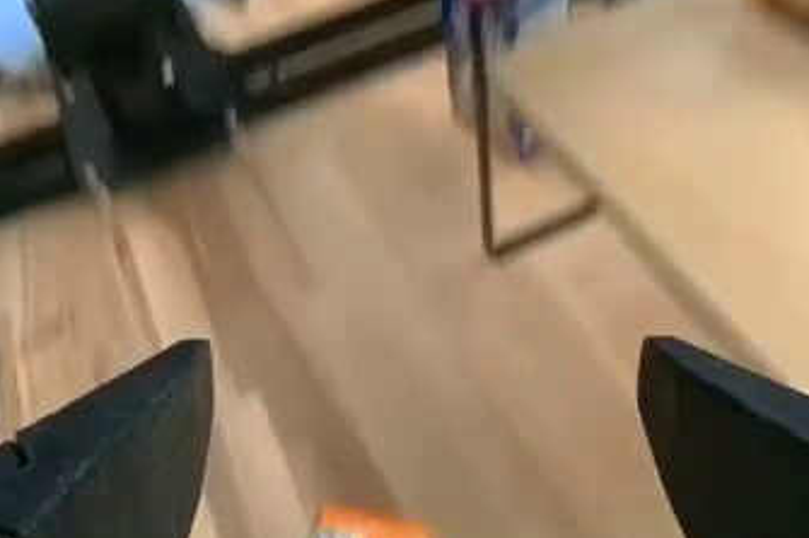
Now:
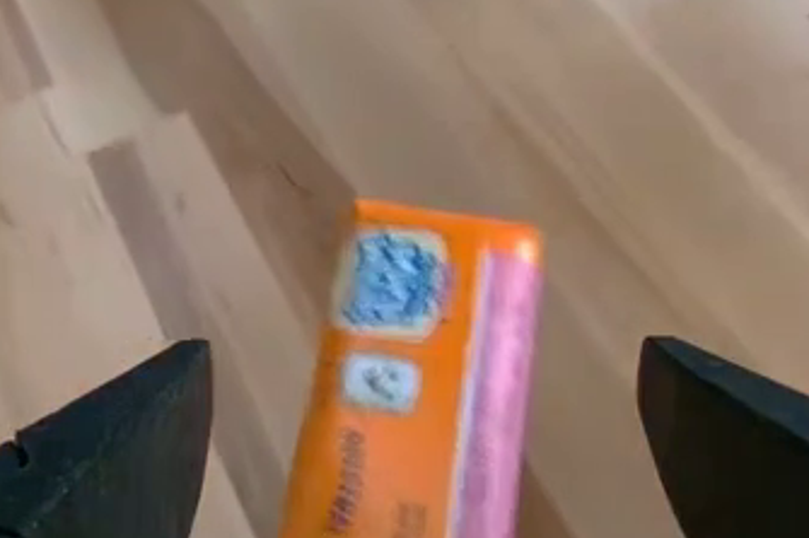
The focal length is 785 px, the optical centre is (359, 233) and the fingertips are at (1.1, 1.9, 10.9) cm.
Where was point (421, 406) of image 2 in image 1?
out of view
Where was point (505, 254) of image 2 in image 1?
out of view
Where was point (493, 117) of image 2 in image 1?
[483, 406]
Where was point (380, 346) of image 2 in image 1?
out of view
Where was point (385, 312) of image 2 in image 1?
out of view
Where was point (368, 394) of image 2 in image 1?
out of view
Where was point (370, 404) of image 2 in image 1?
out of view
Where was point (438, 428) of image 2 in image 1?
out of view
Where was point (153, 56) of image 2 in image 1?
[237, 347]
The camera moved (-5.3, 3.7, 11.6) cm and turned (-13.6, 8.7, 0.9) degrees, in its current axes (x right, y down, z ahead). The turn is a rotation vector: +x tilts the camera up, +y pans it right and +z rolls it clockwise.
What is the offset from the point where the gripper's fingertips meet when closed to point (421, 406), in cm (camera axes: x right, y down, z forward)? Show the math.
In image 1: out of view, so can't triangulate
Estimated depth ≈ 13.8 cm
Right of the camera = (x − centre x) × depth ÷ focal length = (421 − 359) × 13.8 ÷ 785 = 1.1 cm
Down from the camera = (y − centre y) × depth ÷ focal length = (406 − 233) × 13.8 ÷ 785 = 3.0 cm
From the fingertips = (right, down, depth) − fingertips = (1.1, 3.0, 13.8) − (1.1, 1.9, 10.9) = (0.0, 1.1, 2.9) cm
Between the fingers? no
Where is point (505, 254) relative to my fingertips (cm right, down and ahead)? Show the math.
In image 1: out of view, so can't triangulate
Estimated depth ≈ 15.2 cm
Right of the camera = (x − centre x) × depth ÷ focal length = (505 − 359) × 15.2 ÷ 785 = 2.8 cm
Down from the camera = (y − centre y) × depth ÷ focal length = (254 − 233) × 15.2 ÷ 785 = 0.4 cm
From the fingertips = (right, down, depth) − fingertips = (2.8, 0.4, 15.2) − (1.1, 1.9, 10.9) = (1.7, -1.5, 4.3) cm
Between the fingers? no
